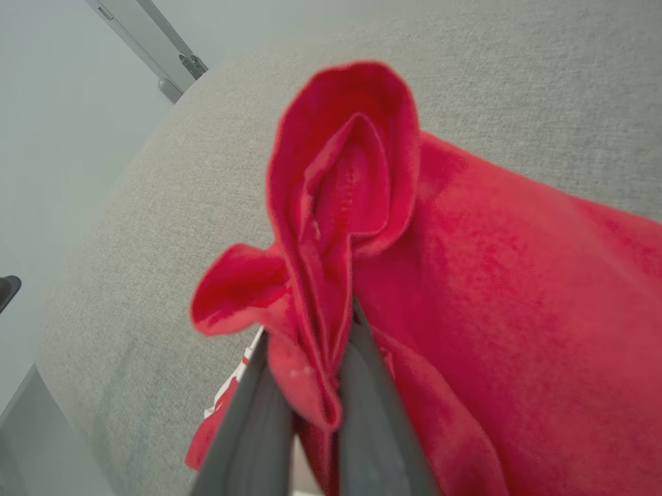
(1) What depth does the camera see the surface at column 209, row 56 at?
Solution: About 93.2 cm
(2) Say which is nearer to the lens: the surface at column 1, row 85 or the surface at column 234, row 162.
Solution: The surface at column 234, row 162
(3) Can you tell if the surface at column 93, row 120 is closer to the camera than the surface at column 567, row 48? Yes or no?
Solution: No
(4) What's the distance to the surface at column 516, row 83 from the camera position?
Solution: About 20.4 cm
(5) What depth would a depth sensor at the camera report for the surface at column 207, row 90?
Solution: About 41.5 cm
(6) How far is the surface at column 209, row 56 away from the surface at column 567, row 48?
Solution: About 97.8 cm
